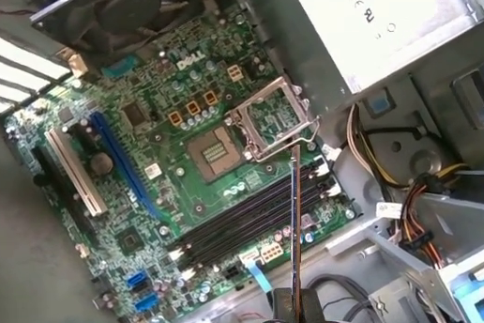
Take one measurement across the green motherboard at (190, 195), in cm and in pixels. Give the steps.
Real size ≈ 22.7 cm
Edge pixels: (126, 71), (238, 288)
Size in the image = sqrt((238 - 126)^2 + (288 - 71)^2) = 244 px
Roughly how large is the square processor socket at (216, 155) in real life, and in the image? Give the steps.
Real size ≈ 4.0 cm
Edge pixels: (203, 134), (226, 172)
Size in the image = sqrt((226 - 203)^2 + (172 - 134)^2) = 44 px
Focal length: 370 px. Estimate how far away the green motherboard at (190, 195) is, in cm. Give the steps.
Depth = focal length * real size / size in the image = 370 * 22.7 / 244 = 34.4 cm
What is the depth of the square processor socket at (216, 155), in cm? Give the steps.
Depth = focal length * real size / size in the image = 370 * 4.0 / 44 = 33.6 cm
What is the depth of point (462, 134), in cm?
30.9
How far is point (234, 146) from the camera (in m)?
0.34
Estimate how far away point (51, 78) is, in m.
0.33
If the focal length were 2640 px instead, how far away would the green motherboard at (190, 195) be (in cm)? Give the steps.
Depth = focal length * real size / size in the image = 2640 * 22.7 / 244 = 245.6 cm
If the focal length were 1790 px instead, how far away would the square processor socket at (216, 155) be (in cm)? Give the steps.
Depth = focal length * real size / size in the image = 1790 * 4.0 / 44 = 162.7 cm
